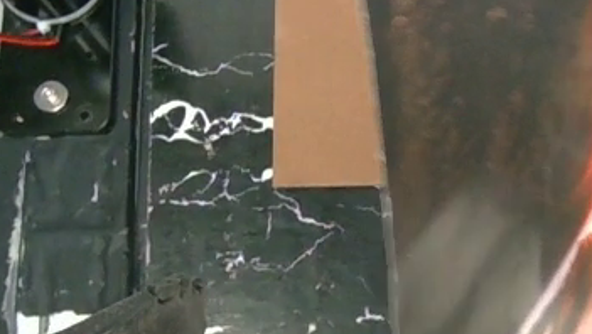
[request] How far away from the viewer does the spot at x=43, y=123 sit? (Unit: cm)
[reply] 49 cm
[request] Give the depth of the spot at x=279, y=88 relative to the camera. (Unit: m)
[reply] 0.48 m
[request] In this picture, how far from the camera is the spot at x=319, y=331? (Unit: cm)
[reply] 44 cm
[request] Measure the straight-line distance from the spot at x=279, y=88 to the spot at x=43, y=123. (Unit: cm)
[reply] 15 cm
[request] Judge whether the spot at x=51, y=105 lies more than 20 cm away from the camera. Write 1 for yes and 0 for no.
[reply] 1
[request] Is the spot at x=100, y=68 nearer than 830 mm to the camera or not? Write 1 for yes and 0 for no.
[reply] 1
